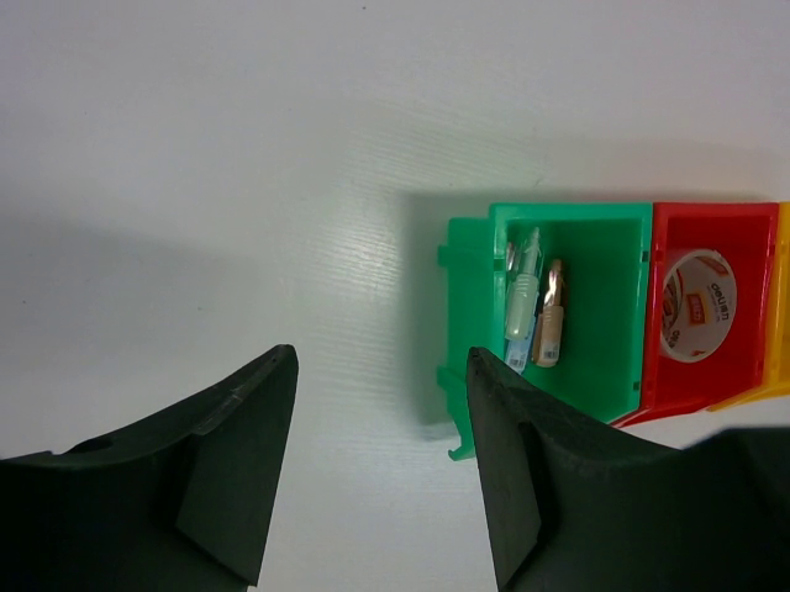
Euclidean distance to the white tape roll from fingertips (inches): 13.2
